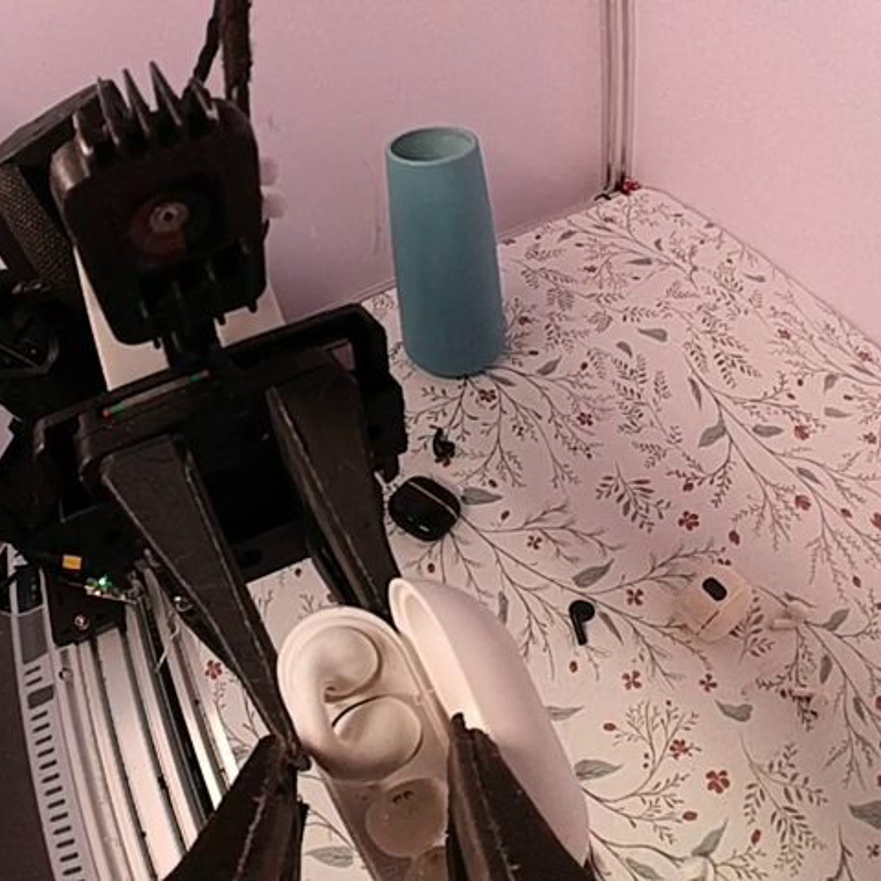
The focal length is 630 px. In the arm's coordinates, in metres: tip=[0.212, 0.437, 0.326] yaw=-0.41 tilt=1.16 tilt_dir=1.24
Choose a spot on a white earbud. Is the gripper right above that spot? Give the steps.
White earbud: pixel (364, 738)
Where the gripper would land: (375, 759)
Error right in the picture ≈ -0.002 m
Error up in the picture ≈ 0.004 m
Picture right, in the arm's axes = (cos(yaw), sin(yaw)) = (cos(-0.41), sin(-0.41)) = (0.917, -0.399)
Picture up, in the arm's axes = (-sin(yaw), cos(yaw)) = (0.399, 0.917)
Move = error right × picture right + error up × picture up = -0.002 × (0.917, -0.399) + 0.004 × (0.399, 0.917) = (0.000, 0.004) m
Target = tip + move = (0.212, 0.437) + (0.000, 0.004) = (0.212, 0.441) m
Distance to move = √(0.000² + 0.004²) = 0.004 m
Lined up (within 0.02 m)? 0.004 < 0.02, so yes
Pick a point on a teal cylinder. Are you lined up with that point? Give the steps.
Teal cylinder: pixel (441, 206)
Where the gripper would land: (375, 759)
Error right in the picture ≈ 0.036 m
Error up in the picture ≈ 0.396 m
Picture right, in the arm's axes = (cos(yaw), sin(yaw)) = (cos(-0.41), sin(-0.41)) = (0.917, -0.399)
Picture up, in the arm's axes = (-sin(yaw), cos(yaw)) = (0.399, 0.917)
Move = error right × picture right + error up × picture up = 0.036 × (0.917, -0.399) + 0.396 × (0.399, 0.917) = (0.191, 0.349) m
Target = tip + move = (0.212, 0.437) + (0.191, 0.349) = (0.403, 0.786) m
Distance to move = √(0.191² + 0.349²) = 0.398 m
Lined up (within 0.02 m)? 0.398 ≥ 0.02, so no
